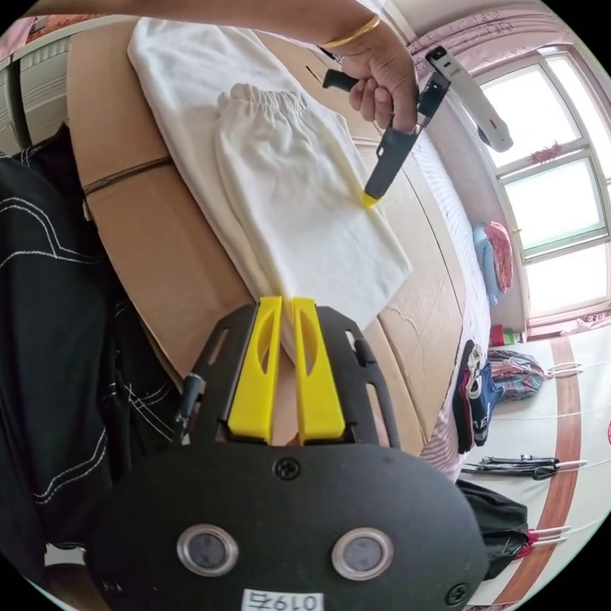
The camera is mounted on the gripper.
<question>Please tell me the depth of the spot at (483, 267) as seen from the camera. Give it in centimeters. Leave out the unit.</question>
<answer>159.8</answer>
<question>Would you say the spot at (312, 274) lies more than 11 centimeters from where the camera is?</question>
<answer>yep</answer>
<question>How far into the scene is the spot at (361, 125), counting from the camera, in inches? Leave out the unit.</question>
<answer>19.9</answer>
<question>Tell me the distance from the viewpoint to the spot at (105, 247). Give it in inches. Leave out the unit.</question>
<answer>5.5</answer>
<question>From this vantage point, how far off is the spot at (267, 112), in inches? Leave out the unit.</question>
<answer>8.1</answer>
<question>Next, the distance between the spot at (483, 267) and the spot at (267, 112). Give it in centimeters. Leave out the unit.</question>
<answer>217.9</answer>
